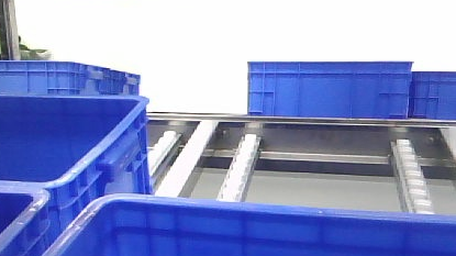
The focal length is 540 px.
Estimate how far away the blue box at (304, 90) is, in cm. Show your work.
Physical size ≈ 36.7 cm
Edges: (248, 90), (408, 90)
Size in pixels = 408 − 248 = 160 px
Depth = focal length × physical size ÷ size in pixels = 540 × 36.7 ÷ 160 = 123.9 cm
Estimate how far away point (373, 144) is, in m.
1.009
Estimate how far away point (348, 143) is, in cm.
102.0
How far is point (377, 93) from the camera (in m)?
1.261
